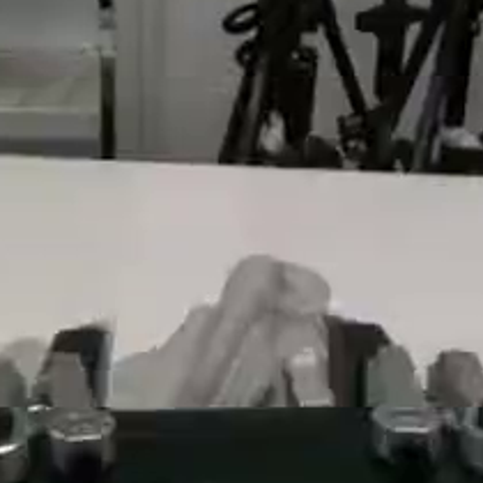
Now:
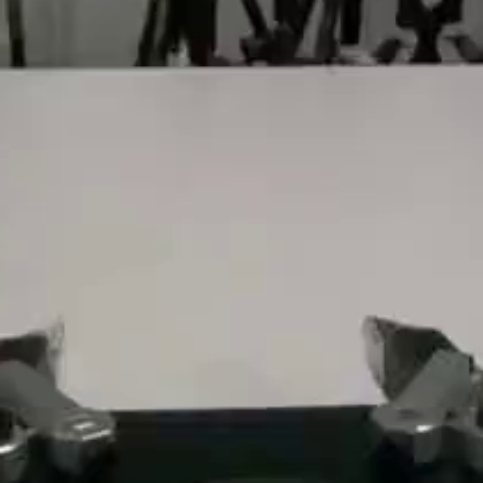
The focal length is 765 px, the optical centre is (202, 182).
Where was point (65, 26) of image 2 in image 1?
[156, 93]
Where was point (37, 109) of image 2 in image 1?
[123, 209]
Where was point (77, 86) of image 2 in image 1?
[166, 182]
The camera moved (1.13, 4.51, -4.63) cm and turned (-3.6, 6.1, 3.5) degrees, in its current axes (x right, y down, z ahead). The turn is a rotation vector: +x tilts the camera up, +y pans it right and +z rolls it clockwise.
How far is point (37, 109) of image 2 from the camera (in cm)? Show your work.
Match in image 1: (123, 209)
Lens distortion: small
With the camera's turn undone = (123, 209) rotated by (3.6, -6.1, -3.5) degrees = (40, 168)
Shift in y = 168 - 109 = 59 px
Pixels from centre = 168 - 182 = -14 px
Depth = (focal length * move down - pixels from centre * move ahead) / shift = (765 * 4.51 - (-14) * (-4.63)) / 59 = (3450.15 - 64.82) / 59 = 3385.33 / 59 = 57.4 cm
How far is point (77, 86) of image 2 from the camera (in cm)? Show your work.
Match in image 1: (166, 182)
Lens distortion: small
With the camera's turn undone = (166, 182) rotated by (3.6, -6.1, -3.5) degrees = (82, 138)
Shift in y = 138 - 86 = 52 px
Pixels from centre = 138 - 182 = -44 px
Depth = (focal length * move down - pixels from centre * move ahead) / shift = (765 * 4.51 - (-44) * (-4.63)) / 52 = (3450.15 - 203.72) / 52 = 3246.43 / 52 = 62.4 cm
